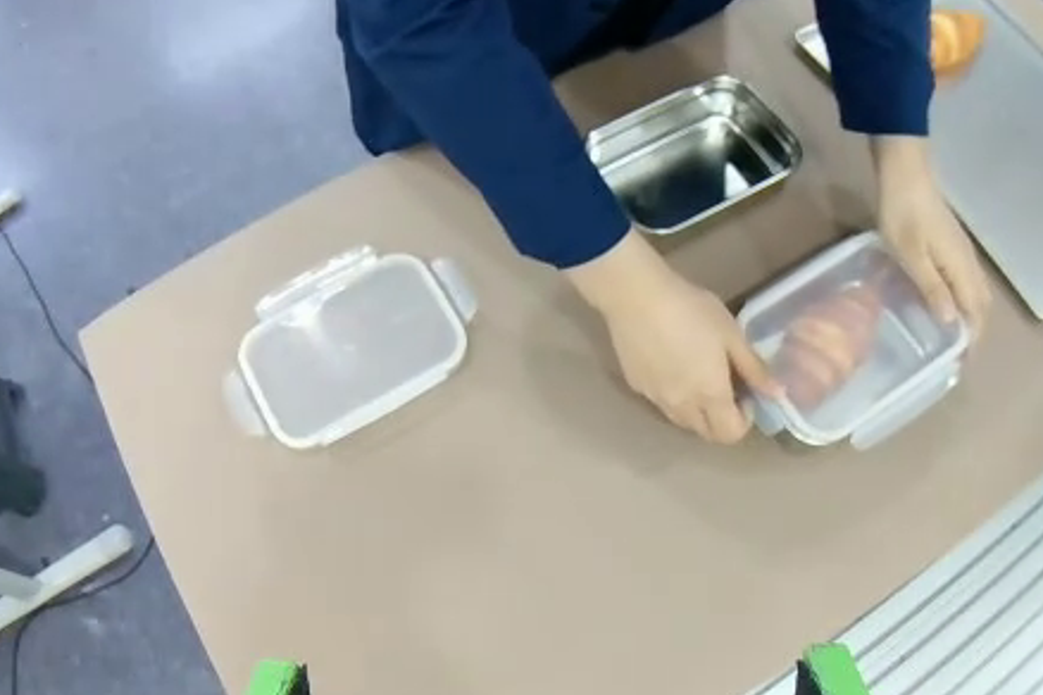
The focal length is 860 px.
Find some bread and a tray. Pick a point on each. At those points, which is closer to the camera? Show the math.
Bread: at (822, 351), depth ≈ 69.8 cm
Tray: at (706, 148), depth ≈ 81.2 cm
Depths: 69.8 < 81.2
Answer: bread
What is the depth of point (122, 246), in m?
1.788
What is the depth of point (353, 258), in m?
0.762
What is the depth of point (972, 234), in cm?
77.9
